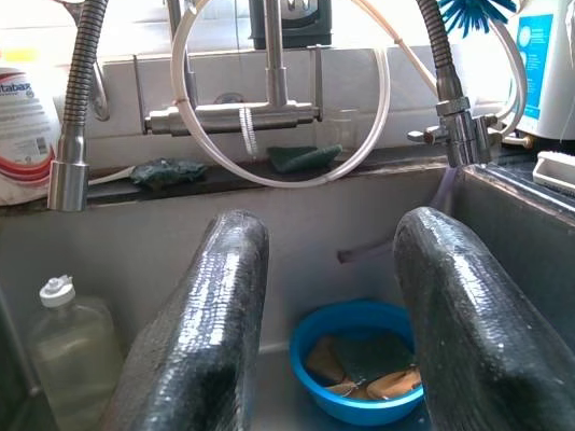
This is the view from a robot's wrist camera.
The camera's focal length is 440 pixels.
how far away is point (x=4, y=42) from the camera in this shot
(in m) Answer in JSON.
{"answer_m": 0.464}
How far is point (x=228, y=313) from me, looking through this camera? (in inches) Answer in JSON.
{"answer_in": 2.5}
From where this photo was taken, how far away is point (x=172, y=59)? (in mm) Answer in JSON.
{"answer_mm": 413}
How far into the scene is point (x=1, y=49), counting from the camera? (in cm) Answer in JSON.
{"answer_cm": 44.7}
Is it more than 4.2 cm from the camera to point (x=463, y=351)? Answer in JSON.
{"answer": true}
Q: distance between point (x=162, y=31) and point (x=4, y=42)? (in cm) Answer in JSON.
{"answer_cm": 17.2}
